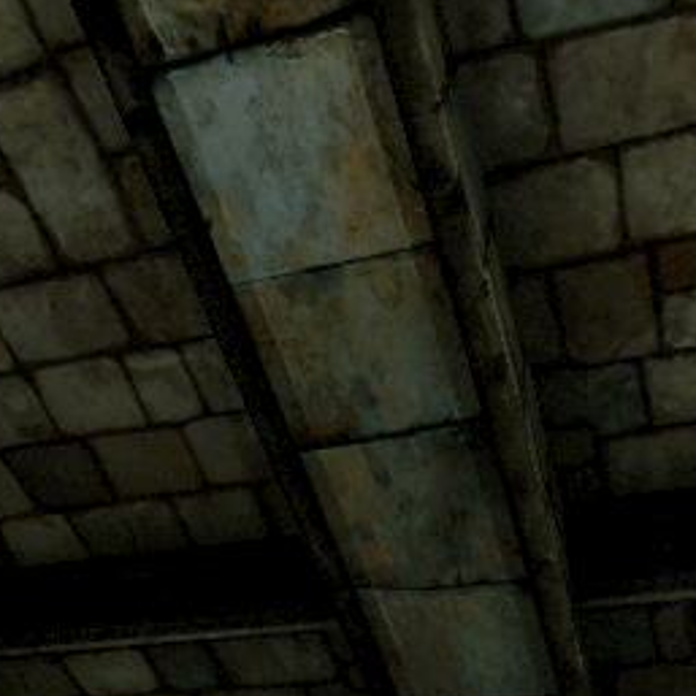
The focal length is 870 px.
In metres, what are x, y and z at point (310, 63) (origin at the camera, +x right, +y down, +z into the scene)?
(-0.08, -0.65, 2.04)

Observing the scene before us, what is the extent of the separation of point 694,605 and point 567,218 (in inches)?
62.1

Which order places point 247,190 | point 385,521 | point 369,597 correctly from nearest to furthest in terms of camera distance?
point 247,190, point 385,521, point 369,597

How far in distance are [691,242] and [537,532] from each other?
3.65 ft

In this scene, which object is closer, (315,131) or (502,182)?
(315,131)

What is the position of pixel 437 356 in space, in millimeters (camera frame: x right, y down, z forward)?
(249, 28, 2347)

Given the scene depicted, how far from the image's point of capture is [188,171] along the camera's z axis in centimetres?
223

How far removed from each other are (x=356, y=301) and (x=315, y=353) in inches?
8.2

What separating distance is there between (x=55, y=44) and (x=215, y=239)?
3.64 feet

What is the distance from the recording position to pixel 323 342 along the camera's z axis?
2400mm

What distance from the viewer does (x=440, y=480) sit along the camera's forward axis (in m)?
2.55

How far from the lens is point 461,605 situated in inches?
110

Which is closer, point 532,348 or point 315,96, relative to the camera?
point 315,96

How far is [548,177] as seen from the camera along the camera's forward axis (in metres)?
2.83

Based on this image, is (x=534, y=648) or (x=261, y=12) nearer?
(x=261, y=12)

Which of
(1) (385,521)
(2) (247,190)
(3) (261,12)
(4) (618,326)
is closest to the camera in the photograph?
(3) (261,12)

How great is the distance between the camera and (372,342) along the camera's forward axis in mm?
2368

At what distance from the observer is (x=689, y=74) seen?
258 cm

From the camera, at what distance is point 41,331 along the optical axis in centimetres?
357

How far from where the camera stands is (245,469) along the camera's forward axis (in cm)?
375

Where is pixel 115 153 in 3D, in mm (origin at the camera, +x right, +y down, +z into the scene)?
(-803, -671, 3107)

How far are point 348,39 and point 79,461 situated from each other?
2.56 m

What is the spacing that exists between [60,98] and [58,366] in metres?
1.14
